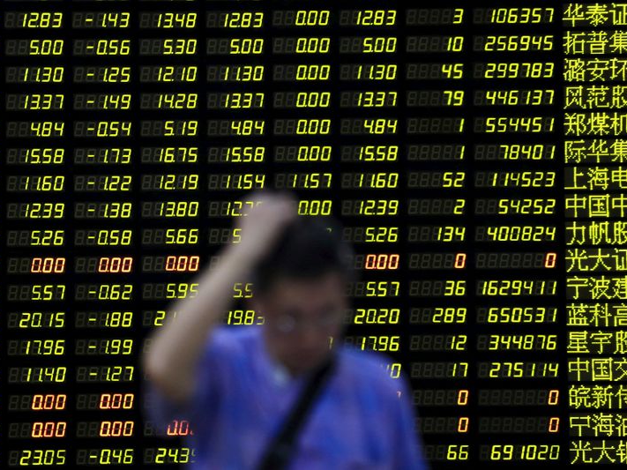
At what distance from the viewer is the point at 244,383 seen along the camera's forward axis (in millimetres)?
6295

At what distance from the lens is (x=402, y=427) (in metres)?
6.40

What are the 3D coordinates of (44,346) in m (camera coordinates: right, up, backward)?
(-1.84, -0.76, -20.66)

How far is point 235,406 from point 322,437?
197mm

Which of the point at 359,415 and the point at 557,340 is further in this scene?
the point at 557,340

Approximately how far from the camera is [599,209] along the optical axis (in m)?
21.0

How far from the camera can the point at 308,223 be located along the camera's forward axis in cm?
626

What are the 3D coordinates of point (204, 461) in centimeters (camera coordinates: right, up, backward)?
(-23, -47, -627)

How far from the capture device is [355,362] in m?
6.39

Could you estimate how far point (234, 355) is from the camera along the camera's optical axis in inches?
250

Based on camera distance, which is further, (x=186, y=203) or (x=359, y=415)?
(x=186, y=203)

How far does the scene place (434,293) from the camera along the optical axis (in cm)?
2028

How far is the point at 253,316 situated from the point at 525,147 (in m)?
2.18

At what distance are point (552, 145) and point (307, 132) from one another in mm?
1793

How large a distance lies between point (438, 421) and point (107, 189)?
9.14ft

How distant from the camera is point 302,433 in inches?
244

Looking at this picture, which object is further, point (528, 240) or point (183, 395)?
point (528, 240)

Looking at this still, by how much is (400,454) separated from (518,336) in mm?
14214

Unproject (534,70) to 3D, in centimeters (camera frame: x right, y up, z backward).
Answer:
(153, 114, -2087)

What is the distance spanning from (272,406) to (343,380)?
18cm

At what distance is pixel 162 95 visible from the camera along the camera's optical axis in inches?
802
